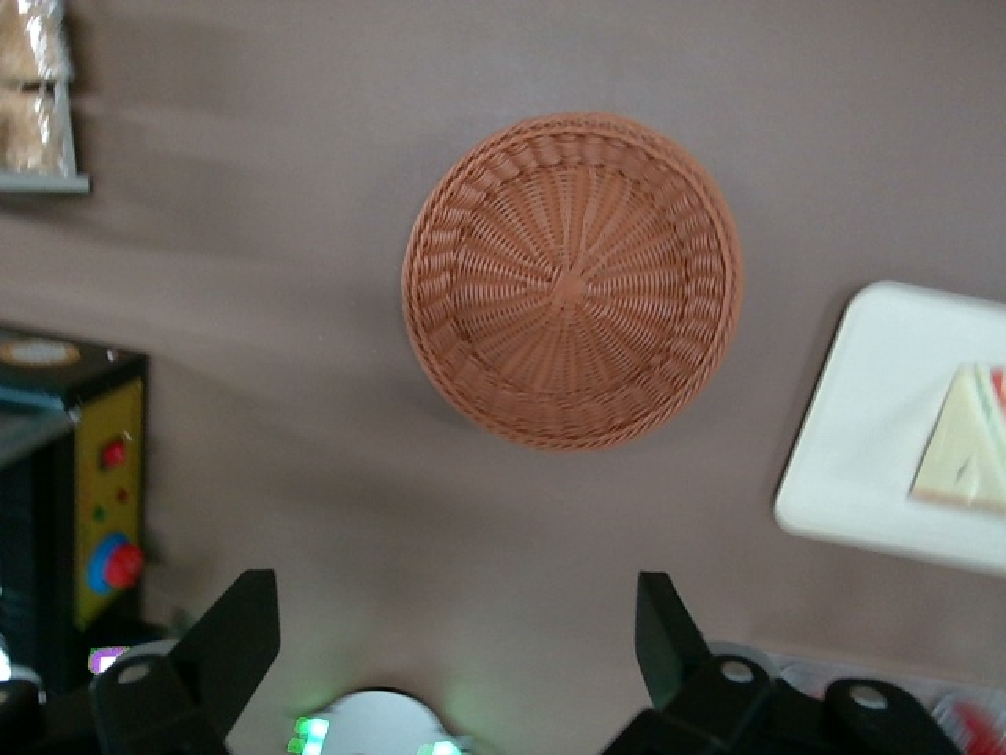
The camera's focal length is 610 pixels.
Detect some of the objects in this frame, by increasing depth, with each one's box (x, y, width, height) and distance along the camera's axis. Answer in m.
- black and yellow machine: [0, 326, 148, 366], 0.506 m
- brown wicker basket: [402, 113, 340, 337], 0.565 m
- white cutting board: [775, 282, 231, 294], 0.588 m
- clear plastic package: [769, 653, 237, 102], 0.711 m

